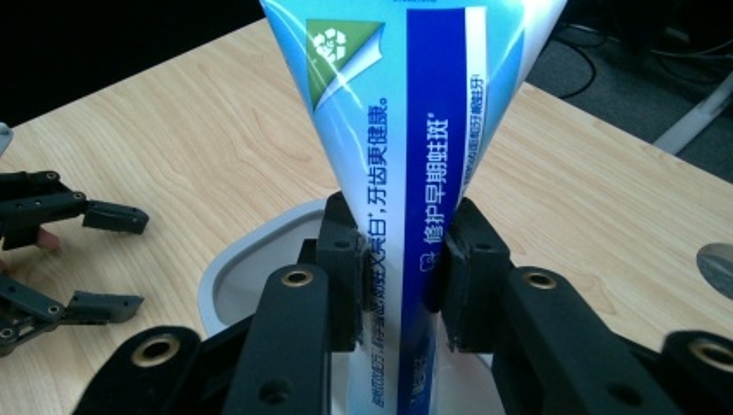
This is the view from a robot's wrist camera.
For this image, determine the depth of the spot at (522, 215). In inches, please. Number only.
11.6
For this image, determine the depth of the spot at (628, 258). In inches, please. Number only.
10.6
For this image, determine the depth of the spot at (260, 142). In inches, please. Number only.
13.7
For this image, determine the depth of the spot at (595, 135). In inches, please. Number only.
13.5
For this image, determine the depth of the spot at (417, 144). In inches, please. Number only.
3.0
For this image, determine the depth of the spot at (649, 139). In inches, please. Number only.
48.6
